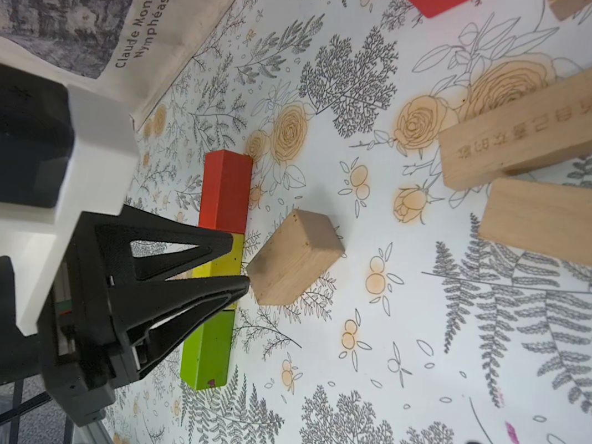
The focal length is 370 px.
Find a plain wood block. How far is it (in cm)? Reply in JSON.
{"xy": [301, 250], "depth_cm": 21.7}
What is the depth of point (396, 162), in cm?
20.6
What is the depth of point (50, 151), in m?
0.11
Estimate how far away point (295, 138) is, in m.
0.27
